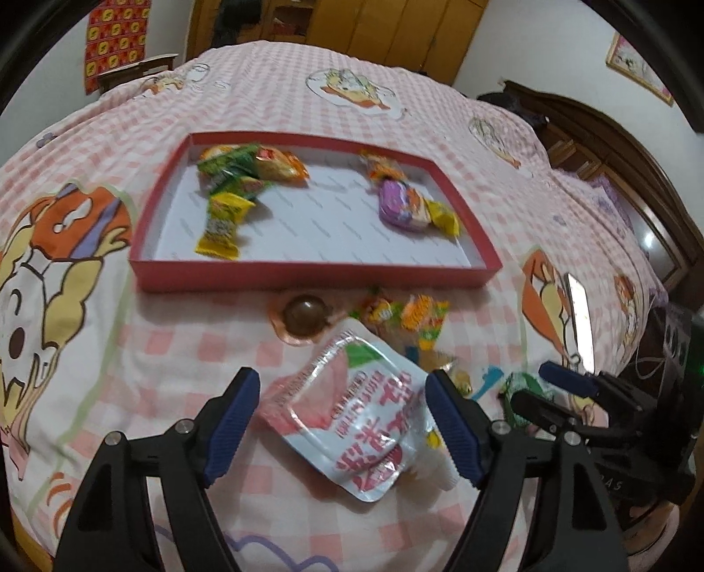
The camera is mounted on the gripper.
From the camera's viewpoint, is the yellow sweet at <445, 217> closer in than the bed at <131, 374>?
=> No
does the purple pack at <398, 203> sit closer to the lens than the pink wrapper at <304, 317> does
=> No
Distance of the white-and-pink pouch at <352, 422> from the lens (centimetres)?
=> About 10.9 cm
